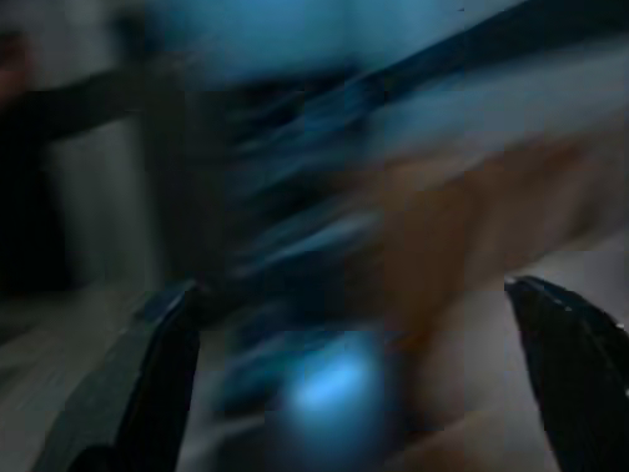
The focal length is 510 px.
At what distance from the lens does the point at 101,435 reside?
66 mm

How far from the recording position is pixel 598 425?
0.256ft

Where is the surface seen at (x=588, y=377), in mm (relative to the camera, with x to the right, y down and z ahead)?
(44, 23, 81)

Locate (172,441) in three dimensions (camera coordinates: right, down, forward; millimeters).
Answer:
(-24, 35, 87)

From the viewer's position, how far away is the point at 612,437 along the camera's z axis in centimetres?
7.5

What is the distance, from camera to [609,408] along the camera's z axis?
75mm

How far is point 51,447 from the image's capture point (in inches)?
2.54

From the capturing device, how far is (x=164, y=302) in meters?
0.094

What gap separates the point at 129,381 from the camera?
7.4 centimetres

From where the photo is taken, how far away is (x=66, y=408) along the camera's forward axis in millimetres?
71

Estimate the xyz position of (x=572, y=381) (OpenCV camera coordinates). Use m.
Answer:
(0.043, 0.024, 0.086)

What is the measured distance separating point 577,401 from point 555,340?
1.2 centimetres

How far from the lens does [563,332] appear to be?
0.090 metres
